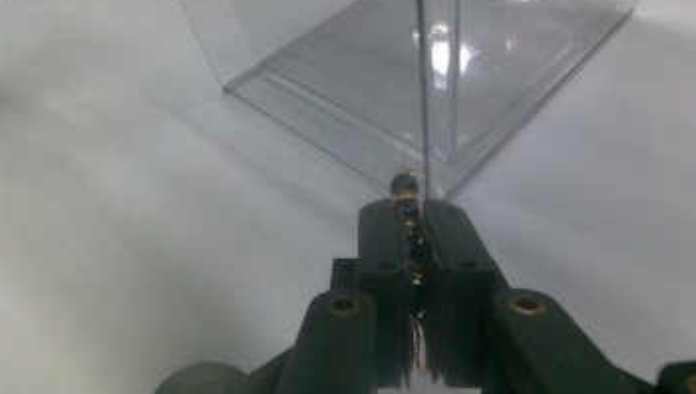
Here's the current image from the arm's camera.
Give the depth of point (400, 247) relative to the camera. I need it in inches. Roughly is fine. 3 inches
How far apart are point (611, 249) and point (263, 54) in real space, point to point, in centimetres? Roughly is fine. 22 centimetres
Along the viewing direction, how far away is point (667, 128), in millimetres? 183 millimetres
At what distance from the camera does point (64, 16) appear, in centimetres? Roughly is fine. 36 centimetres
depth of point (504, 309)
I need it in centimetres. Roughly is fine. 7 centimetres
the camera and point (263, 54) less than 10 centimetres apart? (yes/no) no
